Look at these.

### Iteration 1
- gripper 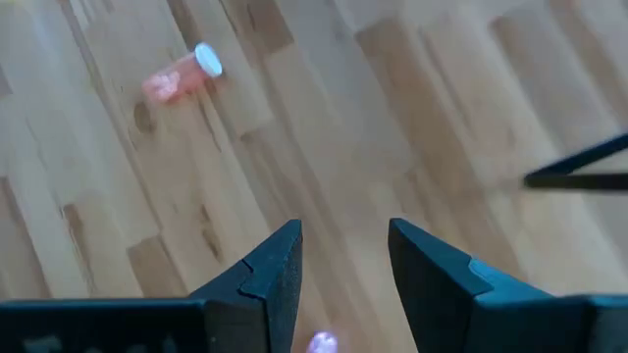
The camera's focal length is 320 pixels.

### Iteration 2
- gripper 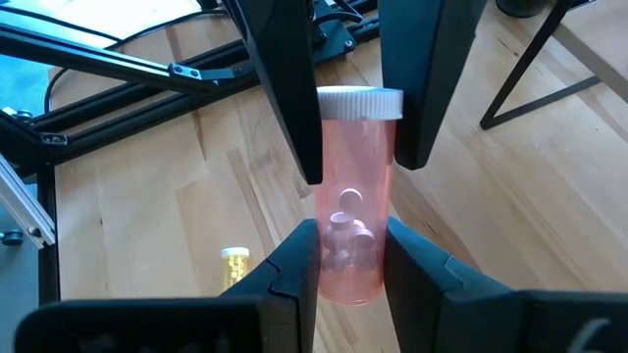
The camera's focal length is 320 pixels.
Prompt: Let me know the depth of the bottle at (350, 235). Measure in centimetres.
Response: approximately 9.2 cm

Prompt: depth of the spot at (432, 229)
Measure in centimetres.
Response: approximately 32.7 cm

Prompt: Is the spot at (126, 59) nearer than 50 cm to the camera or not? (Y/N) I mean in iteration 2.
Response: Y

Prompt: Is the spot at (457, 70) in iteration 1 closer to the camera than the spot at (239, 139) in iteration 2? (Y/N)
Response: Y

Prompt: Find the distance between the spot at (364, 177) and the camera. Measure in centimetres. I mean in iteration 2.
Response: approximately 9.1 cm

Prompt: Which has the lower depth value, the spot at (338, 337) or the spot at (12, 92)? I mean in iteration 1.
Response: the spot at (338, 337)

